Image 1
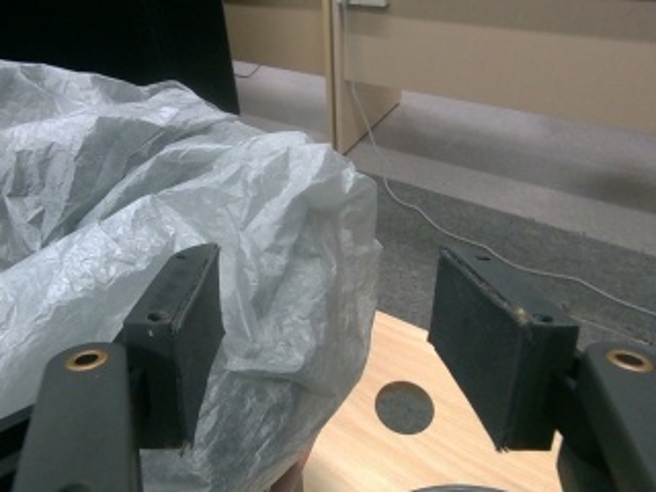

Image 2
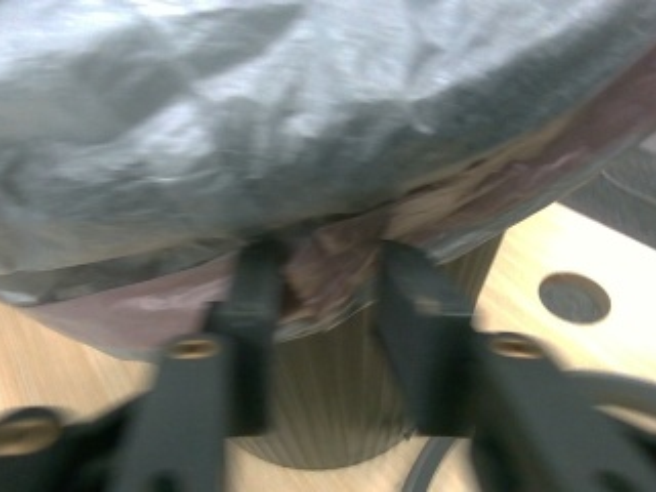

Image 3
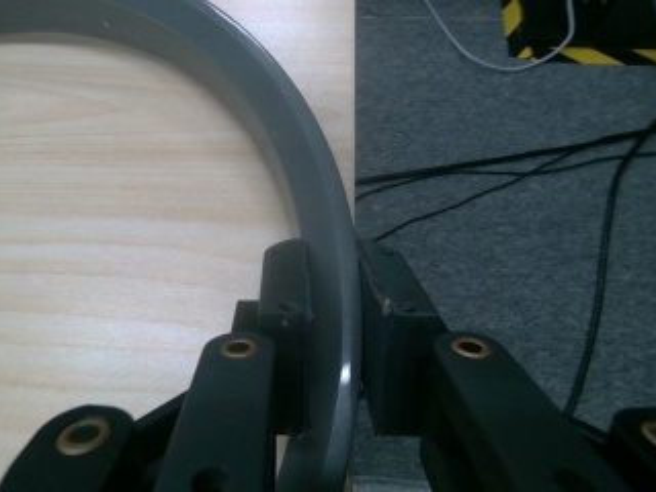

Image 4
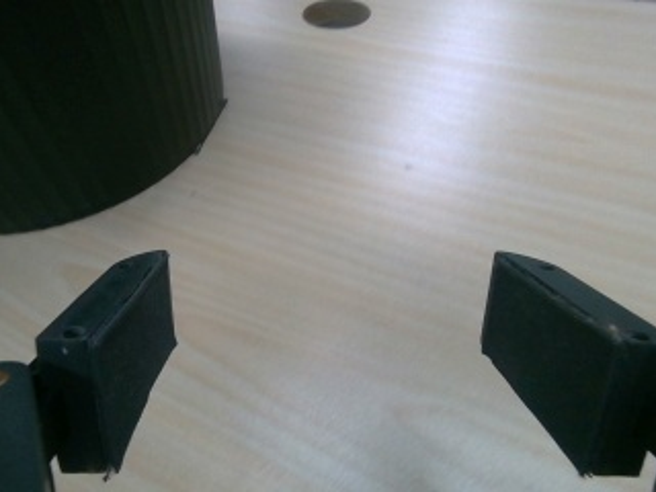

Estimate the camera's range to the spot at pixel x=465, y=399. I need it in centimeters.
15 cm
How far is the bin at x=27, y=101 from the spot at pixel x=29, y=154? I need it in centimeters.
2 cm
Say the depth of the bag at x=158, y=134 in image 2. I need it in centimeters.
7 cm
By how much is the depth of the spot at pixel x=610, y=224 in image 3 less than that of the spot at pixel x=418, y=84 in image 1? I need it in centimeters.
64 cm
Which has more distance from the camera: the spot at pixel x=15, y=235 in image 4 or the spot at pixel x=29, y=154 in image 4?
the spot at pixel x=15, y=235 in image 4
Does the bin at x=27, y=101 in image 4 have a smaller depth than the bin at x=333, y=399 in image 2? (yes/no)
yes
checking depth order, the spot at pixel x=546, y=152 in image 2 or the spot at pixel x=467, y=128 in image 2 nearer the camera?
the spot at pixel x=467, y=128 in image 2
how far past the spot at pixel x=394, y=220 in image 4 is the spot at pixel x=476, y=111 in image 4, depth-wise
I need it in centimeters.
5 cm
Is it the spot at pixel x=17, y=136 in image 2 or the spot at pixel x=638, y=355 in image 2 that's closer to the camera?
the spot at pixel x=17, y=136 in image 2
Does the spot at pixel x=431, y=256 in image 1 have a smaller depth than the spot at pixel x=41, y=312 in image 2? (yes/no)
no
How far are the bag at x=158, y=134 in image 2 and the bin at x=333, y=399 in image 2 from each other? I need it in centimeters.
17 cm
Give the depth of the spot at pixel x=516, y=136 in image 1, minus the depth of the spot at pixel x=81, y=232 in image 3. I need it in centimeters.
180 cm
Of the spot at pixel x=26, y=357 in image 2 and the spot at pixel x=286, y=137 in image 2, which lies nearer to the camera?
the spot at pixel x=286, y=137 in image 2
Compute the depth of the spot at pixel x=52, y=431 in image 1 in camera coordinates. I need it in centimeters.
5 cm
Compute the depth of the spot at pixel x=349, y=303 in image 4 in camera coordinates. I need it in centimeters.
17 cm
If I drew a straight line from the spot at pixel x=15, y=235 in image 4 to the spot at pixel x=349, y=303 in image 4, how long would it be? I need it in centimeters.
16 cm
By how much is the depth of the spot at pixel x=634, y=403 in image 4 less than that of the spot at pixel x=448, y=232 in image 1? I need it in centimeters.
143 cm
